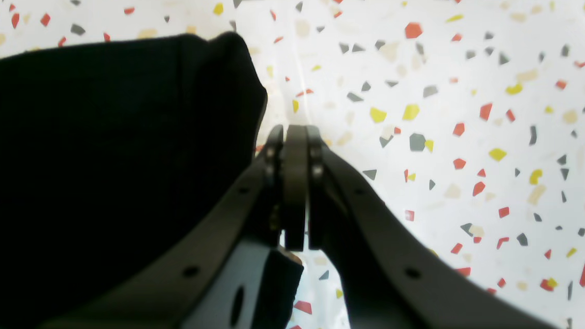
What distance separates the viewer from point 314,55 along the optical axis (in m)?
0.210

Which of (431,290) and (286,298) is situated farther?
(286,298)

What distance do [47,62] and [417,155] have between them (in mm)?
272

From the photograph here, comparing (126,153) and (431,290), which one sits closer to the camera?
(431,290)

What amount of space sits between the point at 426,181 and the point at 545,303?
0.443 ft

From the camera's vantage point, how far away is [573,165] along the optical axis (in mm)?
210

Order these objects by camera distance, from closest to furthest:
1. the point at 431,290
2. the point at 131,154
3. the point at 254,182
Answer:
the point at 431,290 < the point at 254,182 < the point at 131,154

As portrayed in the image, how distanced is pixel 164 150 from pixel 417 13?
0.682 feet

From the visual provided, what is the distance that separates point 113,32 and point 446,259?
0.973ft

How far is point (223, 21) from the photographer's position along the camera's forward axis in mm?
210

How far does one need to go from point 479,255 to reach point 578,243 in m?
0.080

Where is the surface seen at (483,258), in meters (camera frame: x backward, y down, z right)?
(-0.209, 0.072, 0.145)

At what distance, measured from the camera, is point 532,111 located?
8.25 inches

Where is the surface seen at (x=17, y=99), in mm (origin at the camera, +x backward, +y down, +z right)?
(-203, -46, -193)

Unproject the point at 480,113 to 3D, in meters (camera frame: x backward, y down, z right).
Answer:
(-0.210, -0.038, 0.141)

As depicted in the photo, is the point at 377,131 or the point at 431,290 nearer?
the point at 431,290

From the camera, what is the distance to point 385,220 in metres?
0.071

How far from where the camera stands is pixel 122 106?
7.77 inches

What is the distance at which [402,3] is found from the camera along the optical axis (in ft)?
0.688

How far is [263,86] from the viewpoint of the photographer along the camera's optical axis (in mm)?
210

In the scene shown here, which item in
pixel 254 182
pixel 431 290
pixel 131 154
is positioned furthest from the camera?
pixel 131 154

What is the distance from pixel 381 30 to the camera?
210mm

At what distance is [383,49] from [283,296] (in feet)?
0.636
